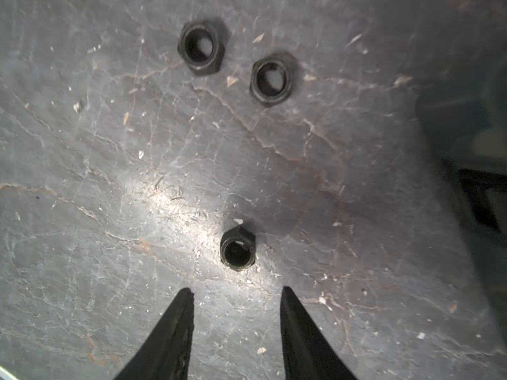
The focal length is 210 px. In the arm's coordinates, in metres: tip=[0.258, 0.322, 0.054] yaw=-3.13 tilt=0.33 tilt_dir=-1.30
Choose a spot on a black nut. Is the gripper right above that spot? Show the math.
Black nut: pixel (239, 256)
Where the gripper would land: (243, 269)
Offset right in the image ~ -0.003 m
Offset up in the image ~ 0.006 m
Image right, in the arm's axes = (cos(yaw), sin(yaw)) = (cos(-3.13), sin(-3.13)) = (-1.000, -0.012)
Image up, in the arm's axes = (-sin(yaw), cos(yaw)) = (0.012, -1.000)
Move = offset right * image right + offset up * image up = -0.003 * (-1.000, -0.012) + 0.006 * (0.012, -1.000) = (0.003, -0.006) m
Goal = tip + move = (0.258, 0.322) + (0.003, -0.006) = (0.261, 0.316) m
Distance to move = sqrt(0.003**2 + (-0.006)**2) = 0.007 m
Lined up (within 0.02 m)? 0.007 < 0.02, so yes
